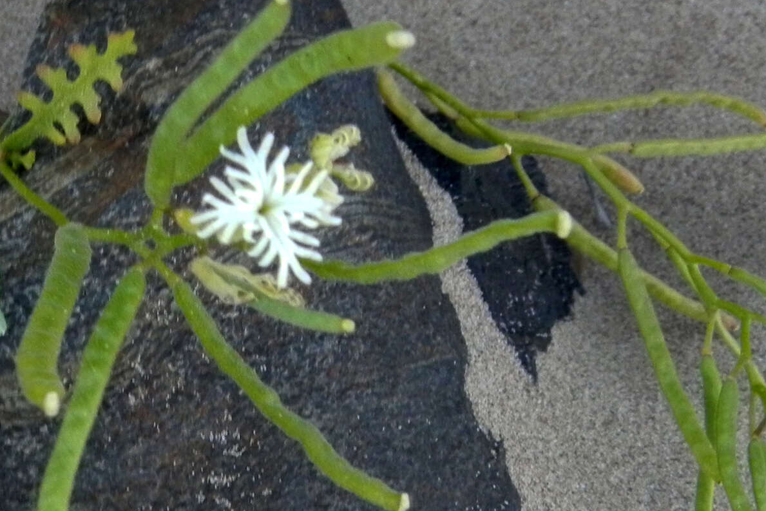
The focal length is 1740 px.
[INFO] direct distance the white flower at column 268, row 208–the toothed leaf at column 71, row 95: 56 mm.
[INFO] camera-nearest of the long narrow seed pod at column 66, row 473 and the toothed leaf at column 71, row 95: The long narrow seed pod.
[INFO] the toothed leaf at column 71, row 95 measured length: 20 mm.
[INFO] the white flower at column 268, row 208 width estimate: 11 mm.
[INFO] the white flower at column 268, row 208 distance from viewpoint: 147 mm.
